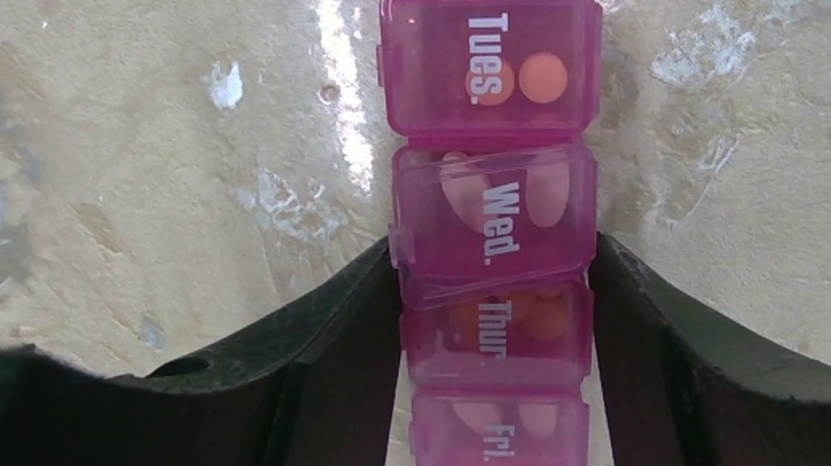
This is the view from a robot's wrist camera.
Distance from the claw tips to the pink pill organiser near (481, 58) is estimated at 0.05 m.
